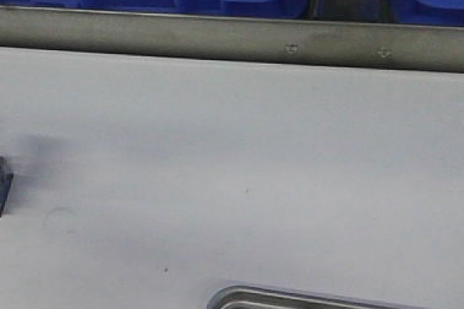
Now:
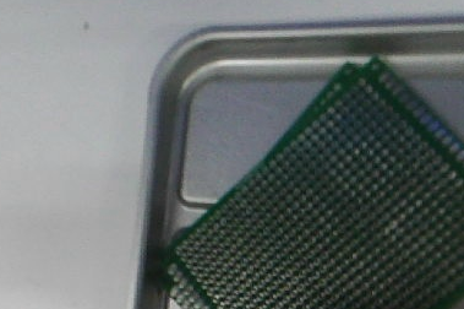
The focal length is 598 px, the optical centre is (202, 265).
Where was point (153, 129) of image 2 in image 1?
out of view
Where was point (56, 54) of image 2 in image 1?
[146, 281]
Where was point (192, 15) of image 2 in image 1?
[226, 275]
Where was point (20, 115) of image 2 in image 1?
out of view
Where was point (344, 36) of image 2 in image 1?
[305, 300]
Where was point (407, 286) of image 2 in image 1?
out of view
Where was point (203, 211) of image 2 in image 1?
out of view
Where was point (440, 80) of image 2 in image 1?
out of view
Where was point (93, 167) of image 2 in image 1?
out of view
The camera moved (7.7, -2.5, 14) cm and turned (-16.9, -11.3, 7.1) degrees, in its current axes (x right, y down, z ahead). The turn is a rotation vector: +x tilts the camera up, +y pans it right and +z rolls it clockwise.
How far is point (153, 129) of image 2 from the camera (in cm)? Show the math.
In image 1: out of view, so can't triangulate
Estimated depth ~ 17.5 cm
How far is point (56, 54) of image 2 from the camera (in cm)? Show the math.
In image 1: (146, 281)
Lens distortion: small
Corrected for the turn = (146, 281) rotated by (16.9, 11.3, -7.1) degrees = (256, 100)
Disparity in x = 256 - 56 = 200 px
Pixels from centre = 256 - 202 = 54 px
Depth = (focal length * move right - pixels from centre * move ahead) / disparity = (598 * 7.7 - 54 * 14) / 200 = (4604.6 - 756) / 200 = 3848.6 / 200 = 19.2 cm
